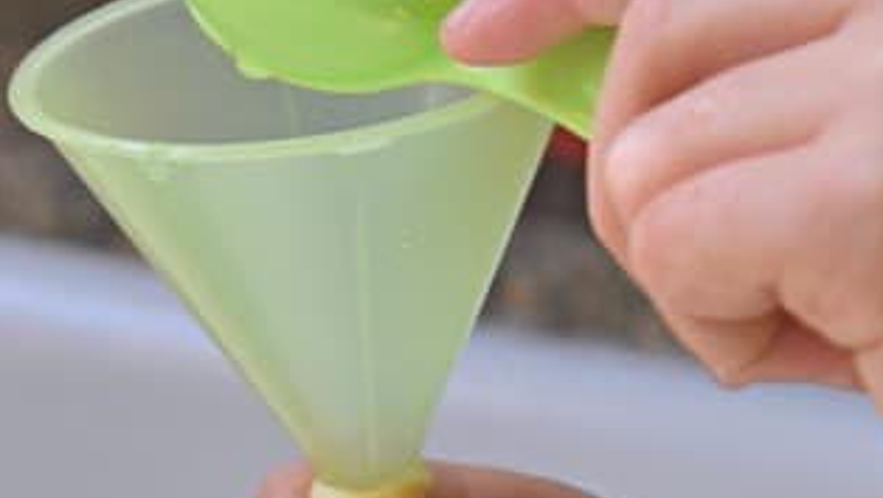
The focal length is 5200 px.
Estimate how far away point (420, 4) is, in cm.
71.0
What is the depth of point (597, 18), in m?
0.688
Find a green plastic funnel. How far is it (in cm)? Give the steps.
Pixel: (293, 218)
Opposite edges: (57, 32), (456, 353)
Size in the image = √((456 − 57)² + (353 − 32)²) = 512 px
Physical size ≈ 7.0 cm
Distance from the camera = focal length × physical size / size in the image = 5200 × 7.0 / 512 = 71.1 cm
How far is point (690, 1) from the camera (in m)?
0.670
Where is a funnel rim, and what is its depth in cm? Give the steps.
Pixel: (215, 150)
Opposite edges: (12, 77), (518, 111)
Size in the image = √((518 − 12)² + (111 − 77)²) = 507 px
Physical size ≈ 7.0 cm
Distance from the camera = focal length × physical size / size in the image = 5200 × 7.0 / 507 = 71.8 cm
